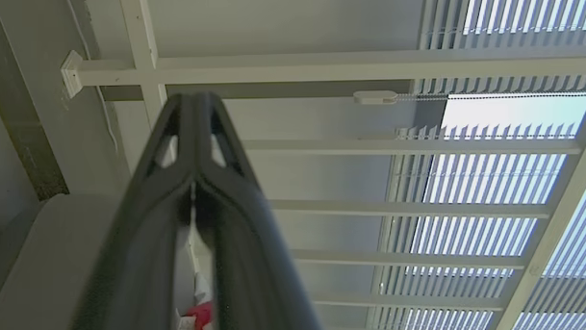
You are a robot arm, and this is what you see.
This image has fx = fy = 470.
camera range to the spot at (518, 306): 1.488 meters.
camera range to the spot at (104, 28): 0.997 meters.
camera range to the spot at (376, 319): 1.627 meters.
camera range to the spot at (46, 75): 0.755 meters.
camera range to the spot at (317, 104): 1.173 meters.
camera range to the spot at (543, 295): 1.692 meters.
